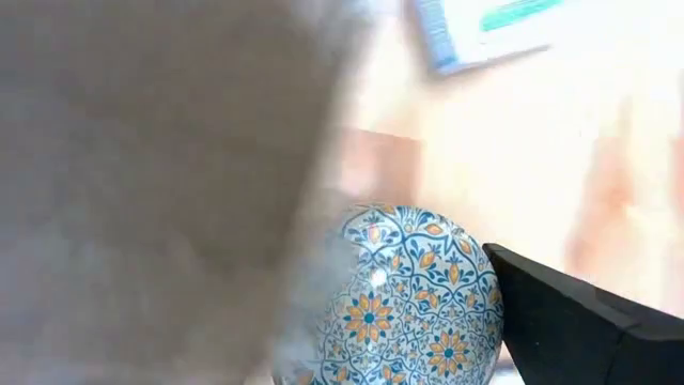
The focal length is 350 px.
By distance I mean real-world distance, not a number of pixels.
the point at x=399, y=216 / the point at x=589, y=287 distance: 4 cm.
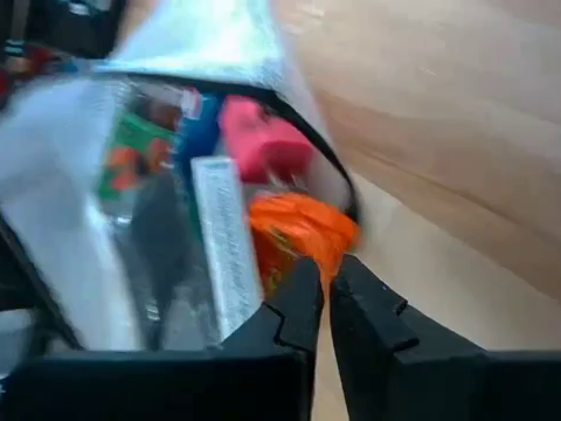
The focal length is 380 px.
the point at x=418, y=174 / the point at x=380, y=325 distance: 10 cm.
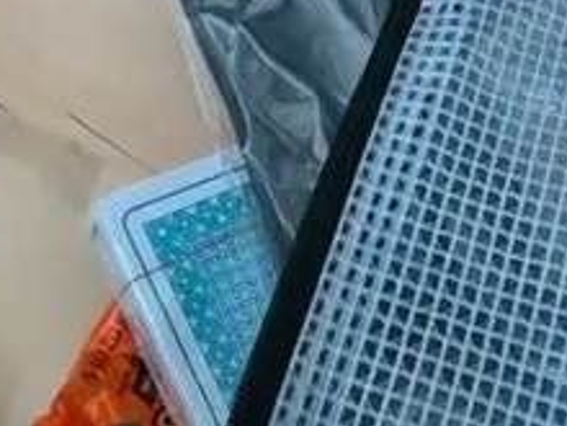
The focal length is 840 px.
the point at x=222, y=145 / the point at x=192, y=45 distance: 3 cm.
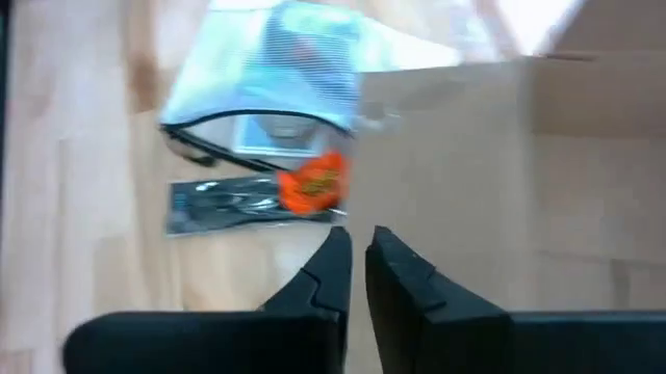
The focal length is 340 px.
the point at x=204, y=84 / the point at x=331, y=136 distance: 17 cm.
